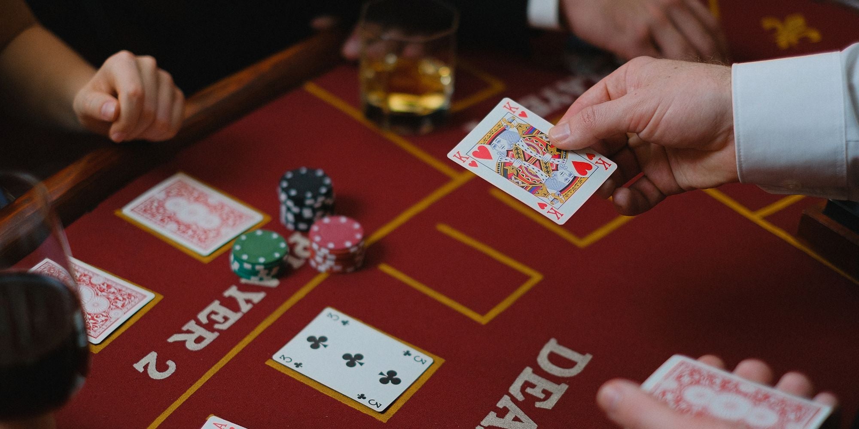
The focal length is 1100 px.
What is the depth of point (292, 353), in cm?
70.7
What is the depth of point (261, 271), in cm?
74.6
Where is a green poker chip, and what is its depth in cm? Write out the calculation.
Position in the image: (259, 249)
Edges: (231, 252), (288, 248)
Apparent size = √((288 − 231)² + (252 − 248)²) = 57 px
Actual size ≈ 3.9 cm
Distance = focal length × actual size / apparent size = 1100 × 3.9 / 57 = 75.3 cm
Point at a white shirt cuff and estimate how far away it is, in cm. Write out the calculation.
Position in the image: (792, 124)
Edges: (778, 59), (805, 193)
Apparent size = √((805 − 778)² + (193 − 59)²) = 137 px
Actual size ≈ 9.1 cm
Distance = focal length × actual size / apparent size = 1100 × 9.1 / 137 = 73.1 cm
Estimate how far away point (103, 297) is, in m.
0.729
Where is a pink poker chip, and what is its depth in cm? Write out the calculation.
Position in the image: (336, 232)
Edges: (309, 232), (363, 232)
Apparent size = 363 − 309 = 54 px
Actual size ≈ 3.8 cm
Distance = focal length × actual size / apparent size = 1100 × 3.8 / 54 = 77.4 cm
